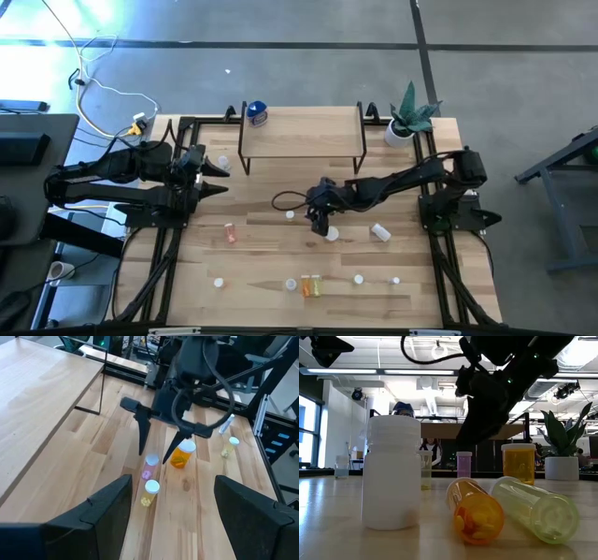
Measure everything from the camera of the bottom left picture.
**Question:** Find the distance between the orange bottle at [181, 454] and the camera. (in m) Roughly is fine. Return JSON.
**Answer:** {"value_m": 0.48}

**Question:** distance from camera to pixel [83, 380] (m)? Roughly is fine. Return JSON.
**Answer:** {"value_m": 0.41}

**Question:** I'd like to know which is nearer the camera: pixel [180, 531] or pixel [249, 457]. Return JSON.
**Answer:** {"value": "pixel [180, 531]"}

